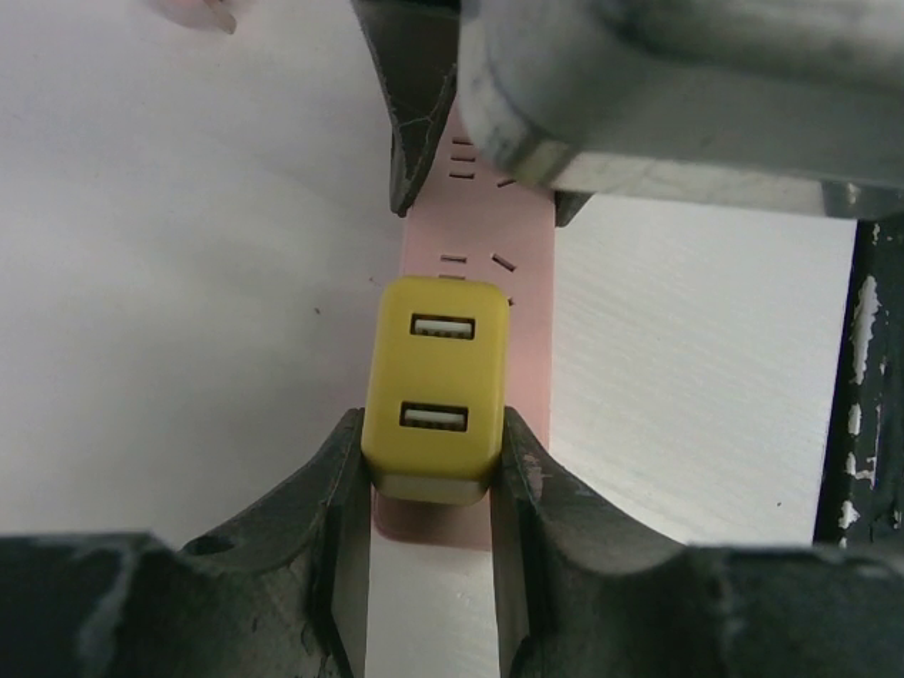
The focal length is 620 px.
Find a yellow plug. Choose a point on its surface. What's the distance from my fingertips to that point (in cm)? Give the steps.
Where the fingertips would meet: pixel (435, 421), depth ≈ 14.9 cm
Yellow plug: pixel (435, 395), depth ≈ 11.3 cm
Ahead = object depth - fingertip depth = 11.3 - 14.9 = -3.6 cm
Right of the fingertips ≈ 0.0 cm
Down from the fingertips ≈ -0.9 cm
Straight-line distance = √(ahead² + right² + down²) = √((-3.6)² + 0.0² + (-0.9)²) = 3.7 cm
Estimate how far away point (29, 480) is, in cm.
16.4
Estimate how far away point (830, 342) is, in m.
0.221
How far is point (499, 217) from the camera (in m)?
0.176
